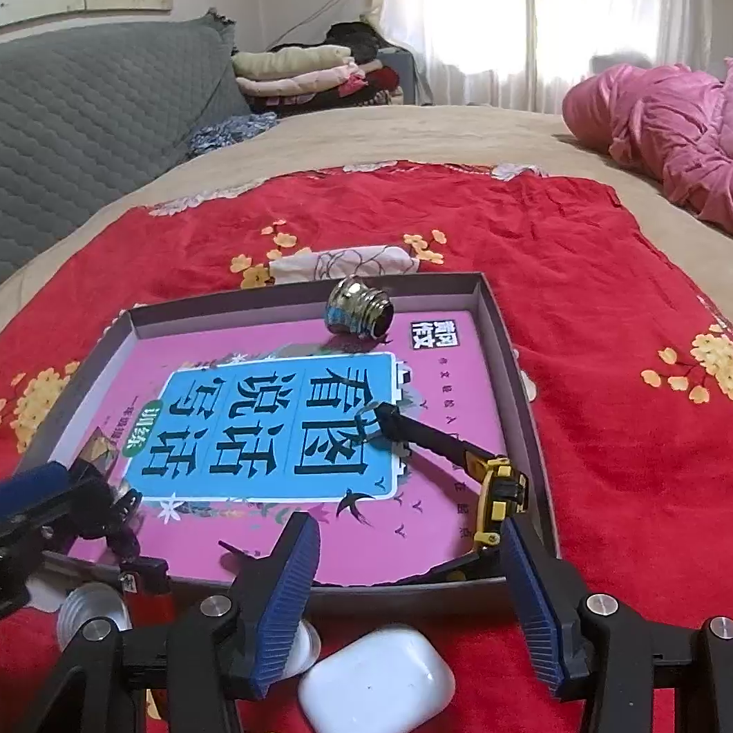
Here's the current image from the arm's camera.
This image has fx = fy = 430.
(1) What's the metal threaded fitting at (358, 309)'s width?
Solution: 44 mm
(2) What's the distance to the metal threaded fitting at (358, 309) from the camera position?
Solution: 263 mm
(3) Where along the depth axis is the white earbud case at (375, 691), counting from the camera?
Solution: 134 mm
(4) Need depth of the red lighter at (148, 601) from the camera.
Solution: 128 mm
